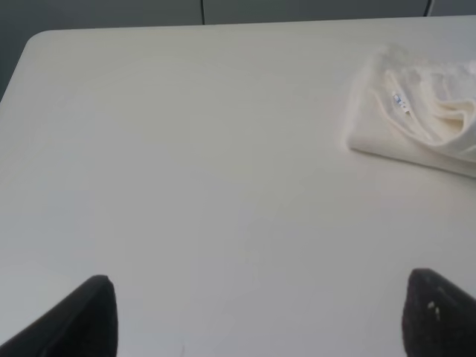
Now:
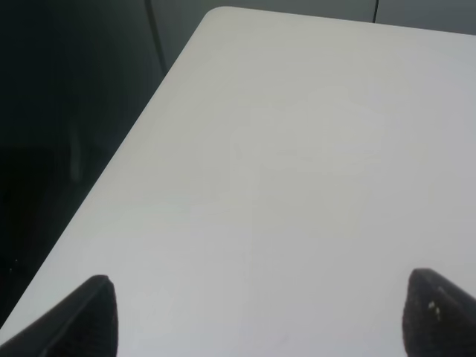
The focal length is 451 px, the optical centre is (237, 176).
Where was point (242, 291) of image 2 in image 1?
[130, 321]
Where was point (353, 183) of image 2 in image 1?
[216, 182]
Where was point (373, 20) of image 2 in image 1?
[203, 22]
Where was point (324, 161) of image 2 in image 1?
[184, 167]
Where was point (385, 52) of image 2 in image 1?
[218, 52]
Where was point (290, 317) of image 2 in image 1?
[183, 331]
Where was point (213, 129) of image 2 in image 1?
[62, 162]
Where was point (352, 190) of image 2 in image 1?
[216, 189]
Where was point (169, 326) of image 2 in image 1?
out of view
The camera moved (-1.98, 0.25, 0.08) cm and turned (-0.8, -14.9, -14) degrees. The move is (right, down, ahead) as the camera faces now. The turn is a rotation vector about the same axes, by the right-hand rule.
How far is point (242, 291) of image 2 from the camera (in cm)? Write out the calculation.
Same point in image 1: (130, 321)
Lens distortion: small
Corrected for the turn = (130, 321) rotated by (0.8, 14.9, 14) degrees = (219, 294)
Disparity in x = 219 - 242 = -23 px
Pixels from centre = 219 - 237 = -18 px
Depth = (focal length · move right - pixels from centre · move ahead) / disparity = (451 · (-1.98) - (-18) · 0.08) / (-23) = (-892.98 - (-1.44)) / (-23) = -891.54 / (-23) = 38.8 cm
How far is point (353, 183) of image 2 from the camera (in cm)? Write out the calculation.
Same point in image 1: (216, 182)
Lens distortion: small
Corrected for the turn = (216, 182) rotated by (0.8, 14.9, 14) degrees = (334, 185)
Disparity in x = 334 - 353 = -19 px
Pixels from centre = 334 - 237 = 97 px
Depth = (focal length · move right - pixels from centre · move ahead) / disparity = (451 · (-1.98) - 97 · 0.08) / (-19) = (-892.98 - 7.76) / (-19) = -900.74 / (-19) = 47.4 cm
